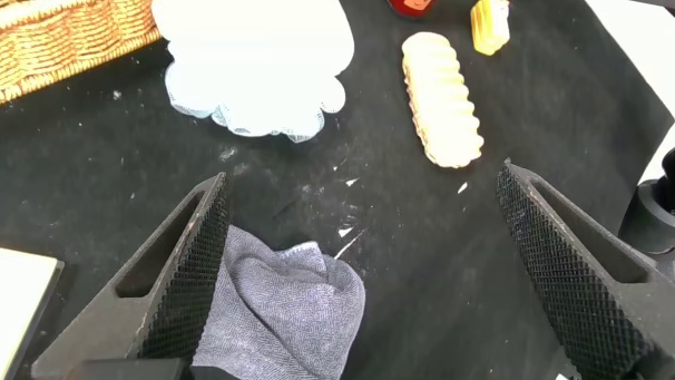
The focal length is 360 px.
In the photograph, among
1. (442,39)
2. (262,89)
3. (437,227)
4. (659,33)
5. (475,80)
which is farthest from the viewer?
(659,33)

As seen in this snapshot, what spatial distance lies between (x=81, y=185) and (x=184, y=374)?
22.5 cm

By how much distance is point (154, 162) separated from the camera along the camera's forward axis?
25.7cm

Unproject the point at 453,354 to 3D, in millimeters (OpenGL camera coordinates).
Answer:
(101, -143, -309)

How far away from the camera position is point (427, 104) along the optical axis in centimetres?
35.5

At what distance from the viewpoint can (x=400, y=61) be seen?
39.5 centimetres

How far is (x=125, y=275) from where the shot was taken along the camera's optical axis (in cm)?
7.8

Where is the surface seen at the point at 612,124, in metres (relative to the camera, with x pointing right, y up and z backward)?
(0.412, 0.099, -0.538)

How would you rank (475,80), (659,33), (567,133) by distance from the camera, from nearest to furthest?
1. (475,80)
2. (567,133)
3. (659,33)

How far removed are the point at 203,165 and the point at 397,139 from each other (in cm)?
18.5

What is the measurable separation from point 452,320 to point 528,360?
9.6 centimetres

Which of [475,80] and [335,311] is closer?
[335,311]

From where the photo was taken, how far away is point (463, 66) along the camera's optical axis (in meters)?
0.44

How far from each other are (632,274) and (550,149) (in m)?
0.43

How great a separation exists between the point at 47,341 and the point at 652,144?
0.78 meters

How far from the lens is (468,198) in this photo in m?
0.37

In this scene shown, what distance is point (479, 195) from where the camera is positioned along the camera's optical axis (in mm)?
380

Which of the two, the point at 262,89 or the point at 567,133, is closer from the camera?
the point at 262,89

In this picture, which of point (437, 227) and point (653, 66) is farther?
point (653, 66)

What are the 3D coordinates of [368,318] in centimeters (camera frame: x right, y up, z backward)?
(2.4, -10.2, -28.5)

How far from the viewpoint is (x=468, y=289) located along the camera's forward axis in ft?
1.11

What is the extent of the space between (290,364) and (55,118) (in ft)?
0.74

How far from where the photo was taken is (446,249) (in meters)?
0.34
